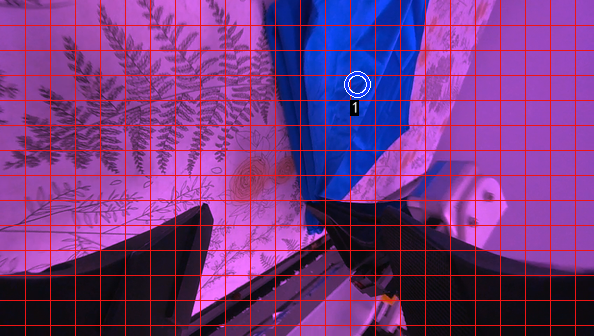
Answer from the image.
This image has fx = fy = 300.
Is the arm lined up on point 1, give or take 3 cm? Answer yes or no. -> No
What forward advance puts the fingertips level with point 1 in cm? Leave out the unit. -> 16.0
